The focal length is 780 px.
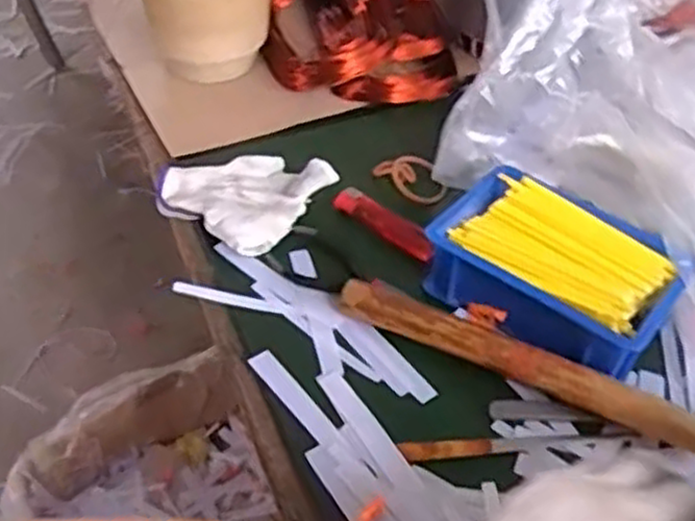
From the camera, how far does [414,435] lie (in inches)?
17.93

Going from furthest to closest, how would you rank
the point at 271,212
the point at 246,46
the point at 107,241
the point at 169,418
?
the point at 107,241 > the point at 169,418 > the point at 246,46 > the point at 271,212

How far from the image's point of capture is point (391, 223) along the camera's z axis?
1.929 feet

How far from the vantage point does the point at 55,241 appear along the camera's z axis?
1723 millimetres

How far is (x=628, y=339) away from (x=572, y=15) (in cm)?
26.9

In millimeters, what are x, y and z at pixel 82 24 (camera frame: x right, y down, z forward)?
(-840, -749, 2450)

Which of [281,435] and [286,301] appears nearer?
[281,435]

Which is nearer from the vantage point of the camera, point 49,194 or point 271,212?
point 271,212

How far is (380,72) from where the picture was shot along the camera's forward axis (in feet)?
2.349

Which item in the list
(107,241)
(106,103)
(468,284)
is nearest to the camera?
(468,284)

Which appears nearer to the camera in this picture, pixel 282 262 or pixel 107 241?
pixel 282 262

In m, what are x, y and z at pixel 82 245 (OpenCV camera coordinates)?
(-0.592, -0.034, 1.726)

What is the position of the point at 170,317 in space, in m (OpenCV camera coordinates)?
(-0.365, 0.117, 1.595)

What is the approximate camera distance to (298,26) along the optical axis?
0.836 metres

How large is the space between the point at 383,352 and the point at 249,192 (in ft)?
0.538

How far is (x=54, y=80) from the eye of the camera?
7.310ft

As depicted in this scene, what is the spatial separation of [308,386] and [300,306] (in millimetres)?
65

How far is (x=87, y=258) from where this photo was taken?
5.558ft

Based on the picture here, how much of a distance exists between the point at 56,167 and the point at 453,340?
1.654m

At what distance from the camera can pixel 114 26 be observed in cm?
78.9

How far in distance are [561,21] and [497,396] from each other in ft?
0.927

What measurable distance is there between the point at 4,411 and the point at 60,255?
0.404 m

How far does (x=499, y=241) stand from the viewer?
0.516m
